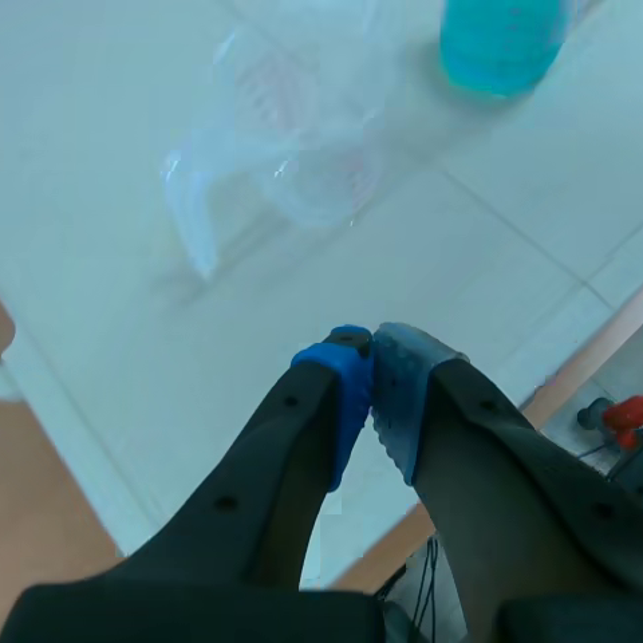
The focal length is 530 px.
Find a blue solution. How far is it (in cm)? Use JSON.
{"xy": [500, 46], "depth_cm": 30.7}
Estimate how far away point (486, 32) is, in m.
0.301
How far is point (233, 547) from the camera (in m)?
0.063
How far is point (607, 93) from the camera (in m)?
0.324
